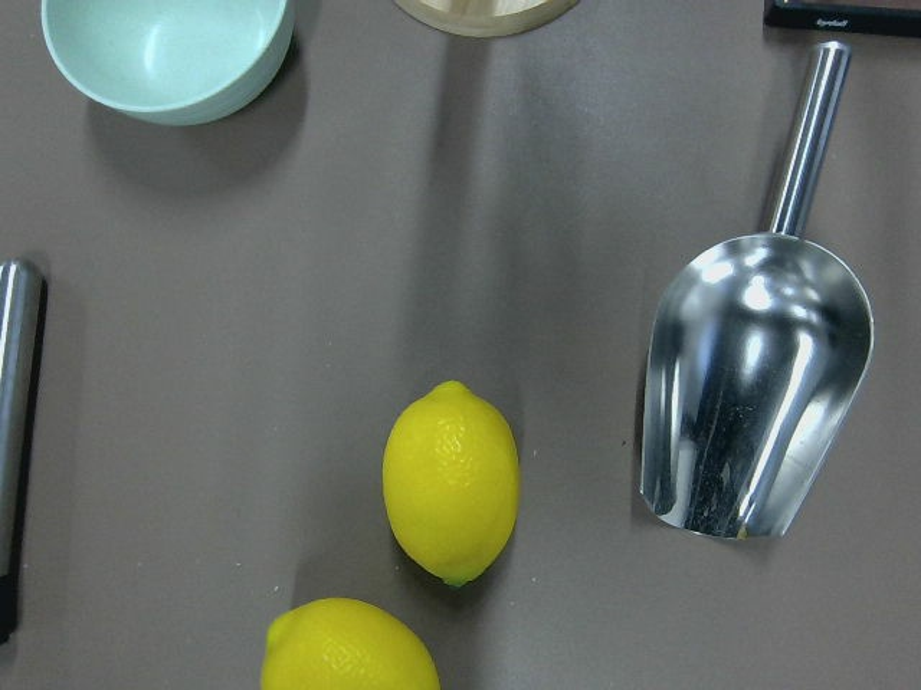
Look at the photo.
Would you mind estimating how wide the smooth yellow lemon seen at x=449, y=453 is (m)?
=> Around 0.061 m across.
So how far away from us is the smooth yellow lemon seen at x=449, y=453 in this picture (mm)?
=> About 290 mm.
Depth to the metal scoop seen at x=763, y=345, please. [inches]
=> It's about 12.5 in away.
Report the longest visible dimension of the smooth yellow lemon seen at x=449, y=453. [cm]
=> My estimate is 9.2 cm.
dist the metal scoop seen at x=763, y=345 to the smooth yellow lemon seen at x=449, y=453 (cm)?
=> ~15.9 cm
